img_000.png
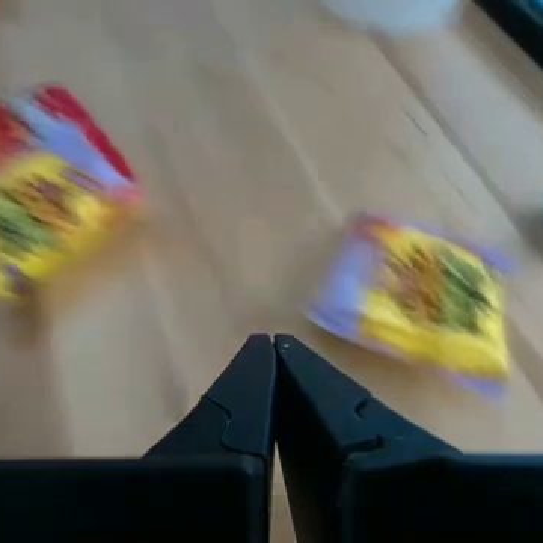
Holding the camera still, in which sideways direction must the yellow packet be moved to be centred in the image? left
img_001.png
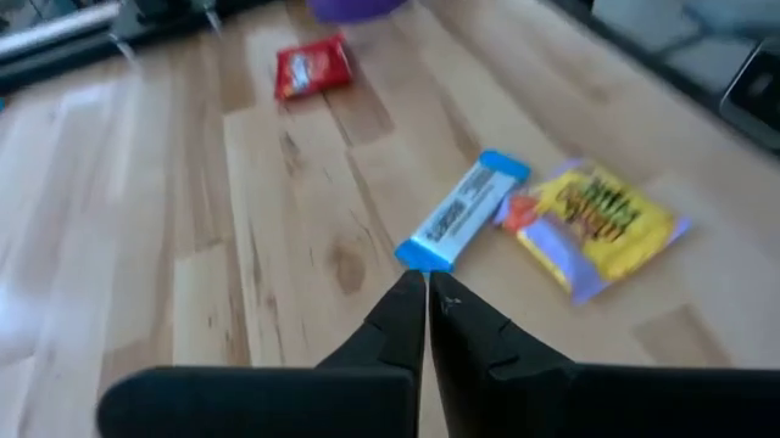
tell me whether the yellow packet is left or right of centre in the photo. right
